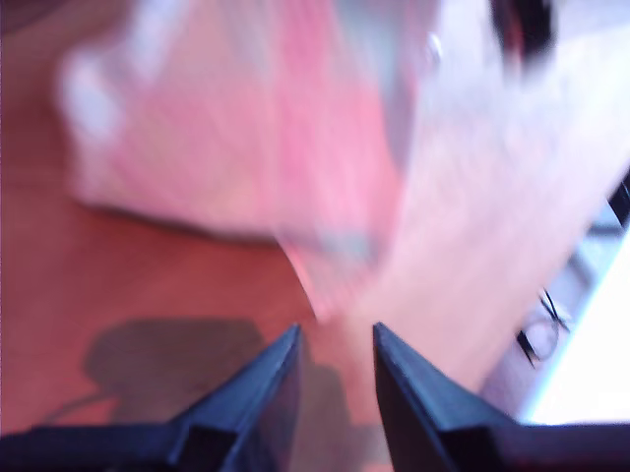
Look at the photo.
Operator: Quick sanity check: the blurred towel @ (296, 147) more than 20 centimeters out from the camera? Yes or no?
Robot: Yes
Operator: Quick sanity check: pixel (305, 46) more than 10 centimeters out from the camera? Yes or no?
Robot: Yes
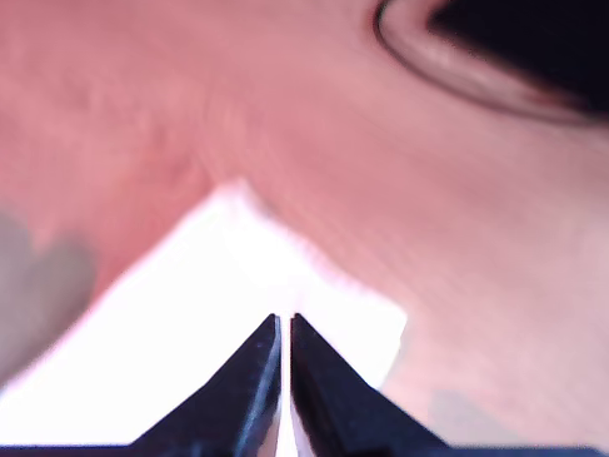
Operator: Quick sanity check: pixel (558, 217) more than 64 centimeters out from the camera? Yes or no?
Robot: No
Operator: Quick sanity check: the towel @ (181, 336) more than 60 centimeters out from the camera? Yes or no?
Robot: No
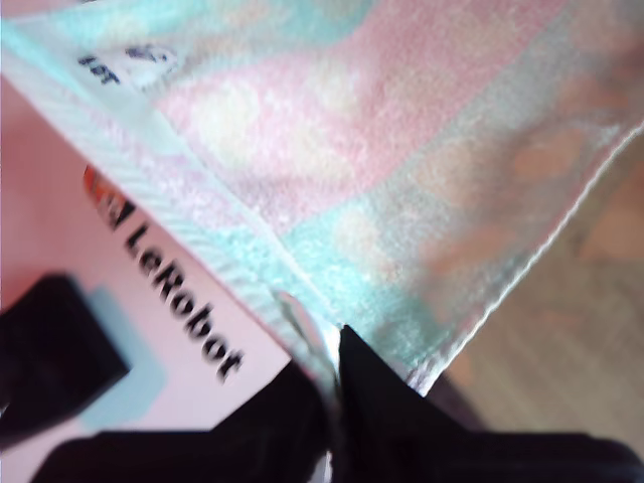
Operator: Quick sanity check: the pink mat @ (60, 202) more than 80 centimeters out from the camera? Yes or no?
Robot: No
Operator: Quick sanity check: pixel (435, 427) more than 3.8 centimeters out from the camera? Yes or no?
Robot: Yes
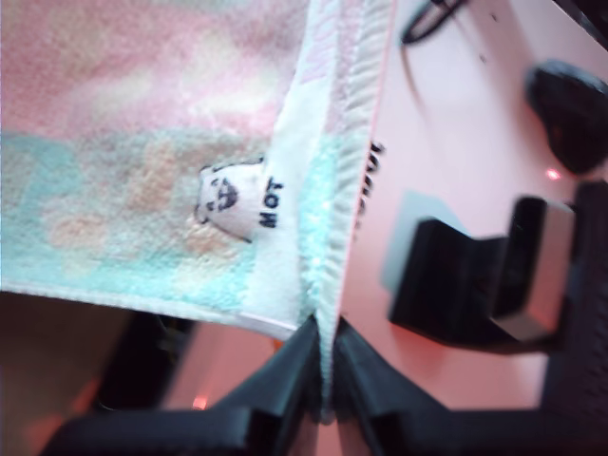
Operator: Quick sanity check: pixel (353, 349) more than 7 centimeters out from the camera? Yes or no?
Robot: Yes
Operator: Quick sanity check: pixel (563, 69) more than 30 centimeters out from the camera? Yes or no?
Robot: Yes
